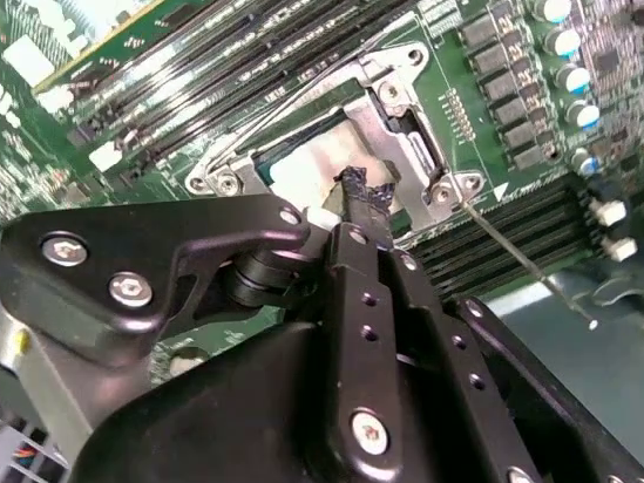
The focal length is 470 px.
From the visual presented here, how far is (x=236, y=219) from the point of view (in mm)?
101

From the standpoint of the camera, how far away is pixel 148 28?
133 mm

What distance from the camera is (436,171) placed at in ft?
0.59

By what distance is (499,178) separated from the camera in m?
0.19

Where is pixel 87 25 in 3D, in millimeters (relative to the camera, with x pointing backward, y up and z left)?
(-152, 72, 78)

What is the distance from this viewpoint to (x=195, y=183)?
184 millimetres

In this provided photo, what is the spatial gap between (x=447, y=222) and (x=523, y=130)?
0.155 feet

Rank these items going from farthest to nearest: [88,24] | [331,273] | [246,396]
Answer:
[88,24] → [331,273] → [246,396]

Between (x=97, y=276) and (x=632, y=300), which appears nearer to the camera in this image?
(x=97, y=276)

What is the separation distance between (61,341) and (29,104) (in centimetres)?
13.5

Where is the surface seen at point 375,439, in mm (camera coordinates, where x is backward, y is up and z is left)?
(-62, -26, -7)

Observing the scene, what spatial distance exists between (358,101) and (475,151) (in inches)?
2.18

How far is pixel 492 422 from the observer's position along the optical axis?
7.4 centimetres

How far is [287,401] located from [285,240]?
0.149 feet

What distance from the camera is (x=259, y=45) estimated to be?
154mm

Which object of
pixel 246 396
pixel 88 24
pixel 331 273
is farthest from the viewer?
pixel 88 24

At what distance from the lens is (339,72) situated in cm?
16.1

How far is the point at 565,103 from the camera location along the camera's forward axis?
0.556 feet

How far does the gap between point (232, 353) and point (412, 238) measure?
0.14m

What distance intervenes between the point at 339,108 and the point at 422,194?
4.9 cm

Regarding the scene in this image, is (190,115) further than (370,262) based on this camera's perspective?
Yes

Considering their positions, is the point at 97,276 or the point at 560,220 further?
the point at 560,220

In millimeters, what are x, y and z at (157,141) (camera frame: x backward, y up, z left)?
(-171, 37, 61)
